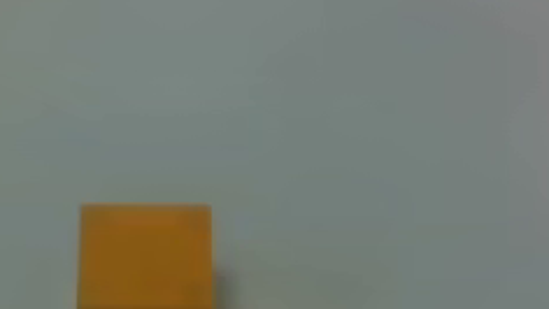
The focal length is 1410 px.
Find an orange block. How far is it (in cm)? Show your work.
Position in the image: (143, 254)
Opposite edges: (80, 293), (212, 293)
Span in the image = 212 - 80 = 132 px
True span ~ 3.9 cm
Depth = focal length * true span / span in the image = 1410 * 3.9 / 132 = 41.7 cm
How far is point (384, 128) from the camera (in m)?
0.51
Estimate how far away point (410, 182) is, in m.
0.49
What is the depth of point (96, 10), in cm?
55.1
